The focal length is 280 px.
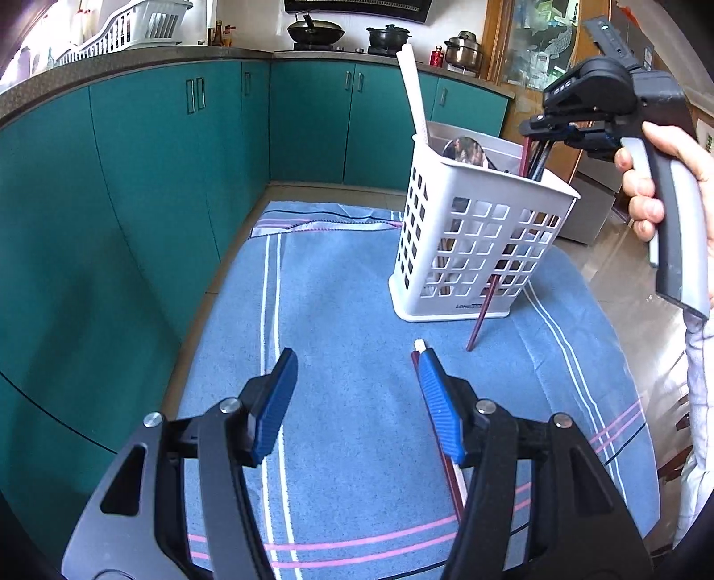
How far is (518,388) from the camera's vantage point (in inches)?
8.47

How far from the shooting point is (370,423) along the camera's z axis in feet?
0.61

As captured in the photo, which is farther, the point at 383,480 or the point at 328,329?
the point at 328,329

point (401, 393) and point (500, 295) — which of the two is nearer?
point (401, 393)

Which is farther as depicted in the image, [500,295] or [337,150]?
[337,150]

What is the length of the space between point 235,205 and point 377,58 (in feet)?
3.16

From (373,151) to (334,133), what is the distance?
0.23 metres

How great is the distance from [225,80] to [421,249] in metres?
0.92

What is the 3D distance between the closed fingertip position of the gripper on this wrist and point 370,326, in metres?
0.12

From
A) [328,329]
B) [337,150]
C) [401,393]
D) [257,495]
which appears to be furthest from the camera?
[337,150]

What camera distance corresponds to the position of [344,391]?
0.20m

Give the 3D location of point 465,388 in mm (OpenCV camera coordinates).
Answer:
(37, 36, 84)

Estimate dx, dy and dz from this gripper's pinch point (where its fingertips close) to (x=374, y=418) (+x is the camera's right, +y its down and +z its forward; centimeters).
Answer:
(1.3, 6.7, 5.9)

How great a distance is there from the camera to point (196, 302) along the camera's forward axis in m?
0.76

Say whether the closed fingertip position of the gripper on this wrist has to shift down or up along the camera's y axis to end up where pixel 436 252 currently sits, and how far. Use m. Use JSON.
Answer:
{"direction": "up", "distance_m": 0.059}

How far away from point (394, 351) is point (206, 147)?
812mm

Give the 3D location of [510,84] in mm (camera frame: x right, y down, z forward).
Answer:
(886, -1151, 1088)

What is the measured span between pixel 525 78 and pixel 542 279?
142.9 centimetres

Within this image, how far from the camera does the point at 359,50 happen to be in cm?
122.8

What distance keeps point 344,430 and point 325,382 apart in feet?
0.14

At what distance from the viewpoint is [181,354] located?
26.41 inches

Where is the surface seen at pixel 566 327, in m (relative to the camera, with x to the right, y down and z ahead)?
(0.263, 0.055, 0.268)

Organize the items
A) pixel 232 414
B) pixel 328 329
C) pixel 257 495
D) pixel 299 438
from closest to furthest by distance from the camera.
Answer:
pixel 232 414
pixel 257 495
pixel 299 438
pixel 328 329

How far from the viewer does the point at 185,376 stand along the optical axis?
62.7cm

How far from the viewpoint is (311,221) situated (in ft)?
1.17

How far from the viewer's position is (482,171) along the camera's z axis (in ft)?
0.49

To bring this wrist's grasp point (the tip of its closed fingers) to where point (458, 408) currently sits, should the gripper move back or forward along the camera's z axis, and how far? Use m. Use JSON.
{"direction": "back", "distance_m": 0.057}
